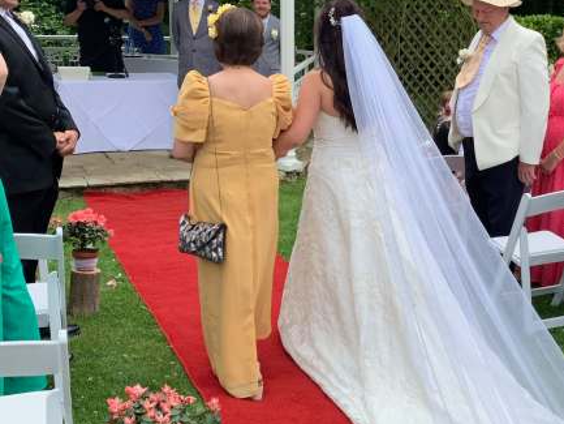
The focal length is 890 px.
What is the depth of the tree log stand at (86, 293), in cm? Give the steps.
Opposite edges: (85, 271), (85, 317)
Actual span ≈ 29.1 cm
Span in pixels = 317 − 271 = 46 px
Distance from the camera = focal length × actual span / span in pixels = 890 × 29.1 / 46 = 563.0 cm
